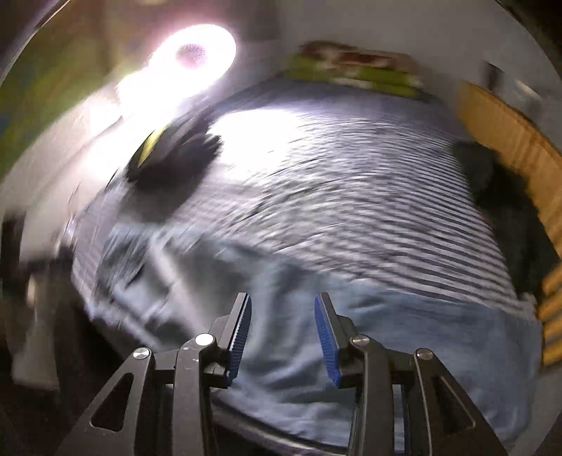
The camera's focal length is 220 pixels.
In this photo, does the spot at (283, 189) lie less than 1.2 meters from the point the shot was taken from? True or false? True.
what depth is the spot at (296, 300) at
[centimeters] About 31.9 centimeters.
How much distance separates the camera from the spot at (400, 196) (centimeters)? Estimated at 47.3 centimeters.
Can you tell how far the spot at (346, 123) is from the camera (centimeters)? Roughly 76.4 centimeters.
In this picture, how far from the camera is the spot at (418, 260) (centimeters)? The camera is 35.1 centimeters from the spot at (418, 260).
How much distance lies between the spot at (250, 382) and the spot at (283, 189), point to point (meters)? Around 0.412 meters, point to point.
